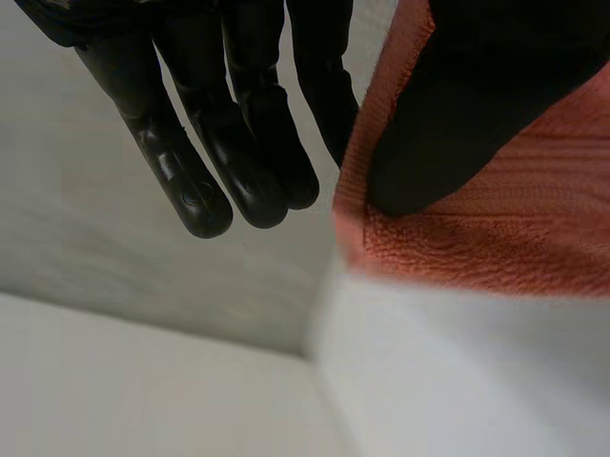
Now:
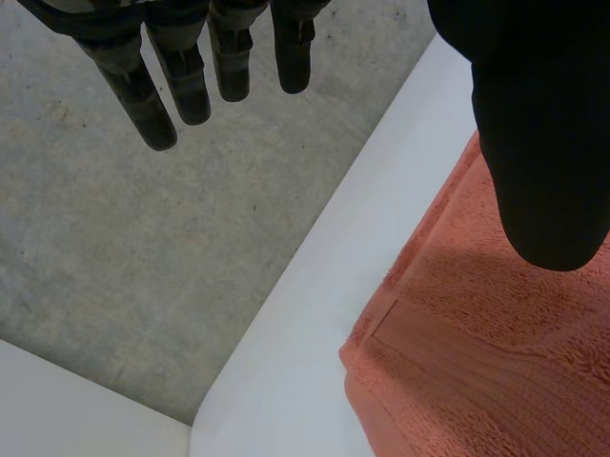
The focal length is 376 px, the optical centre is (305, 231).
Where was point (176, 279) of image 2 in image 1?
[266, 231]
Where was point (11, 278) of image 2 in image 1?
[118, 265]
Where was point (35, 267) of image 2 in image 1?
[136, 250]
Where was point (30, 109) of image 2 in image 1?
[83, 95]
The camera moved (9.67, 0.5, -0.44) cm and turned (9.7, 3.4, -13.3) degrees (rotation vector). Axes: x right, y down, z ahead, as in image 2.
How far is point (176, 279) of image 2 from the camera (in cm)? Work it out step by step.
In image 1: (266, 231)
Lens distortion: small
Corrected for the turn = (266, 231) rotated by (-9.7, -3.4, 13.3) degrees = (236, 283)
Parallax in x = 236 - 176 = 60 px
Pixels from centre = 236 - 305 = -69 px
Depth = (focal length * move right - pixels from centre * move ahead) / parallax = (376 * 9.67 - (-69) * (-0.44)) / 60 = (3635.92 - 30.36) / 60 = 3605.56 / 60 = 60.1 cm
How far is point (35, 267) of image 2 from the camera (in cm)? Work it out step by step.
In image 1: (136, 250)
Lens distortion: small
Corrected for the turn = (136, 250) rotated by (-9.7, -3.4, 13.3) degrees = (99, 272)
Parallax in x = 99 - 35 = 64 px
Pixels from centre = 99 - 305 = -206 px
Depth = (focal length * move right - pixels from centre * move ahead) / parallax = (376 * 9.67 - (-206) * (-0.44)) / 64 = (3635.92 - 90.64) / 64 = 3545.28 / 64 = 55.4 cm
